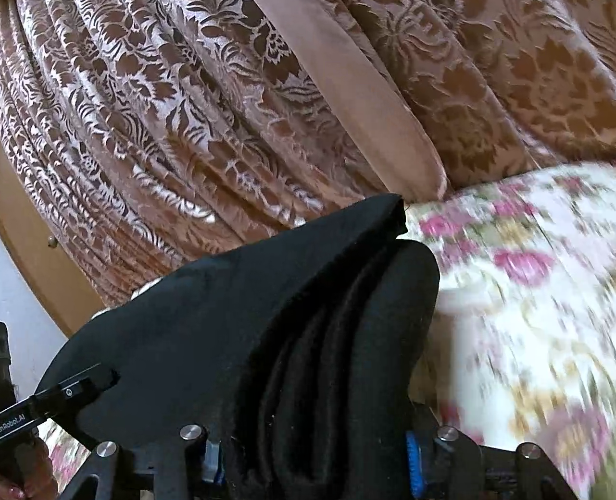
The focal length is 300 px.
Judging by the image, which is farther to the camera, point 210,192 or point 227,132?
point 210,192

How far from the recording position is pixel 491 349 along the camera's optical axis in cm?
17.4

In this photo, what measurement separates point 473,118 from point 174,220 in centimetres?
60.8

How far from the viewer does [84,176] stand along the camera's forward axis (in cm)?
59.7

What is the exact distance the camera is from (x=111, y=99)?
47.2 centimetres

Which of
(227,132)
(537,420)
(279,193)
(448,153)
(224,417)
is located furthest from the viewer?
(279,193)

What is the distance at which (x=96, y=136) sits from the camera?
0.499 m

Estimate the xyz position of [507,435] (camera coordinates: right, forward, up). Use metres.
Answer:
(0.116, 0.116, -0.102)

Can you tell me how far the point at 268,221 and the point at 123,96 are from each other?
427mm

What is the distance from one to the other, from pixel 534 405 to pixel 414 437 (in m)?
0.115

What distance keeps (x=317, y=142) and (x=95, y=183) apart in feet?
1.887

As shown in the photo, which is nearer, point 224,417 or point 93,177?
point 224,417

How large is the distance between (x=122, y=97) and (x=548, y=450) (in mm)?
774

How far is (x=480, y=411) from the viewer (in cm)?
14.0

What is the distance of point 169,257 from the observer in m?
0.732

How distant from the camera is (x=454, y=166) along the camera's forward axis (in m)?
0.433

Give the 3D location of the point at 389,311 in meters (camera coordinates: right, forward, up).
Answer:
(0.039, 0.136, -0.029)

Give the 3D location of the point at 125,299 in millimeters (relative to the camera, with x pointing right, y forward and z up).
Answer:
(-626, 864, -145)

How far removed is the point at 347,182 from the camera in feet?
1.651

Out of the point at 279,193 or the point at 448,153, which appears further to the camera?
the point at 279,193

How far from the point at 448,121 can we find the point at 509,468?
449 mm

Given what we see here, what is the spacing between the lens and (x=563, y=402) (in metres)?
0.109

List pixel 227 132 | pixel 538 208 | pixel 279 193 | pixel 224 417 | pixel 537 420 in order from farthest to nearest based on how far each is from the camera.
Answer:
pixel 279 193
pixel 227 132
pixel 538 208
pixel 537 420
pixel 224 417
